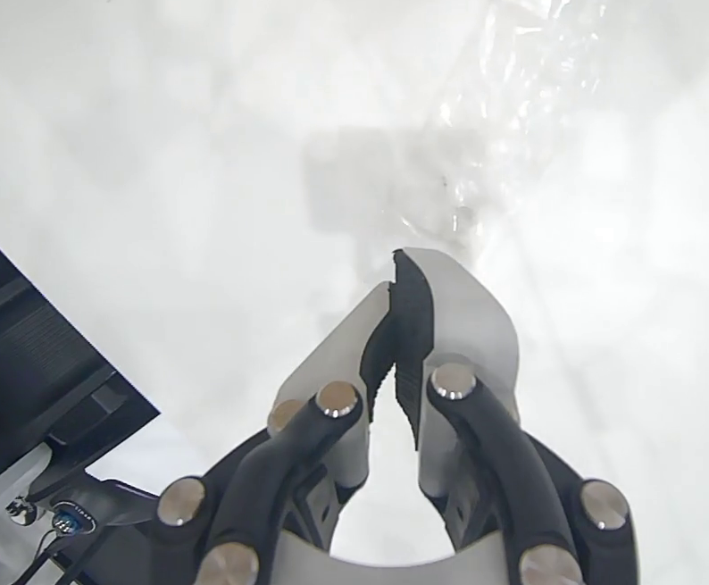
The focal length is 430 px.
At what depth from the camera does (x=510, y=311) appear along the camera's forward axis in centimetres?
17.0

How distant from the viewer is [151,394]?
233mm

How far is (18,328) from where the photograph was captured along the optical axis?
20.68 inches

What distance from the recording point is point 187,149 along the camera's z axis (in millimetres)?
177

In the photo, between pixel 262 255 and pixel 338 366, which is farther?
pixel 262 255

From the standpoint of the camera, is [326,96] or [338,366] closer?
[338,366]

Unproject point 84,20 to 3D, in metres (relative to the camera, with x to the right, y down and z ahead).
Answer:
(-0.104, -0.104, 0.167)

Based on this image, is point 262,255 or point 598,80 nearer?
point 598,80

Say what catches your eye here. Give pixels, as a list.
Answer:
- clear tape strip (530, 32)

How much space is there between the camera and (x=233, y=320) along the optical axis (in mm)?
203

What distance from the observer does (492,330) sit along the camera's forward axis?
0.319ft

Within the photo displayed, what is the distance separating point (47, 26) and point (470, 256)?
189 mm

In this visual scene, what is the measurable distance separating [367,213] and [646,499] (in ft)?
0.636

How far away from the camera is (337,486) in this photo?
0.286ft

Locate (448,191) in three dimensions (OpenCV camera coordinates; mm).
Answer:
(35, -38, 158)

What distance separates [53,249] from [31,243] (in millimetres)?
12

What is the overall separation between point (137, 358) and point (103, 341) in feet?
0.064

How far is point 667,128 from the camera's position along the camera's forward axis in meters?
0.131
